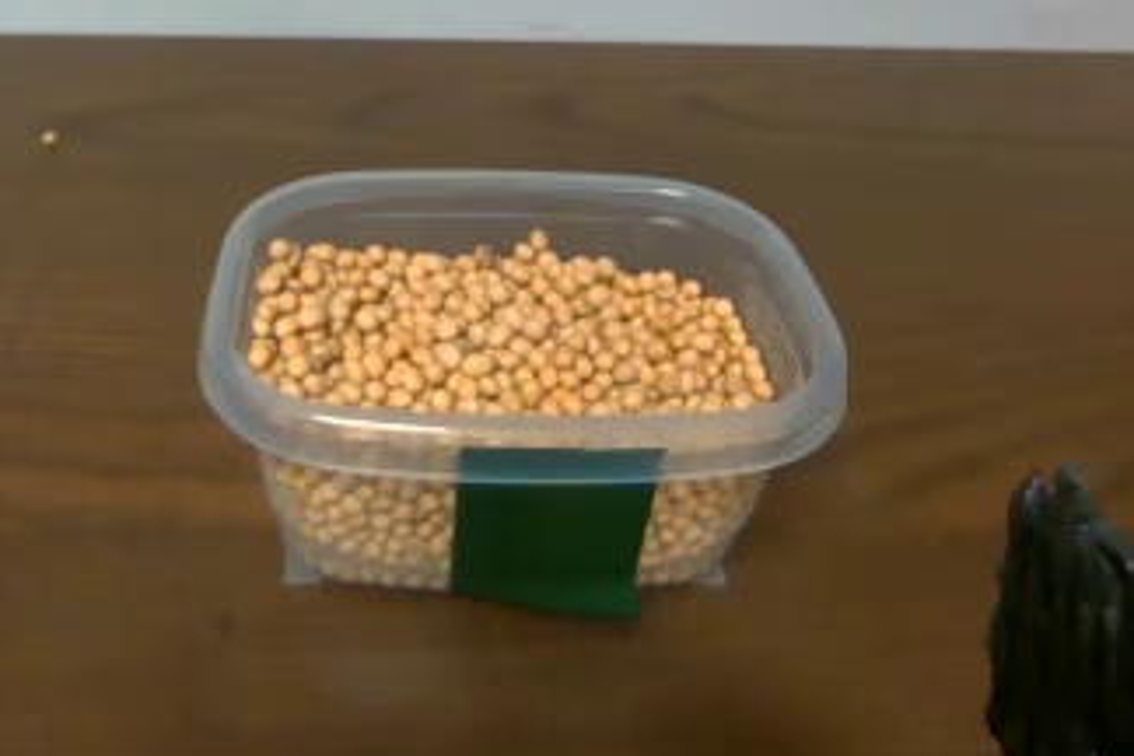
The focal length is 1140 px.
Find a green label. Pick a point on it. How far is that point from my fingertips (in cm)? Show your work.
Where the fingertips would meet: at (403, 634), depth ≈ 9.5 cm
Green label: at (551, 505), depth ≈ 26.2 cm
Forward = object depth - fingertip depth = 26.2 - 9.5 = 16.7 cm
Right of the fingertips ≈ 3.4 cm
Down from the fingertips ≈ 3.2 cm
Total distance = √(forward² + right² + down²) = √(16.7² + 3.4² + 3.2²) = 17.3 cm
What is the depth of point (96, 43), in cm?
60.1
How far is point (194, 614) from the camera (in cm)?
29.4
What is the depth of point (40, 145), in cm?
50.6
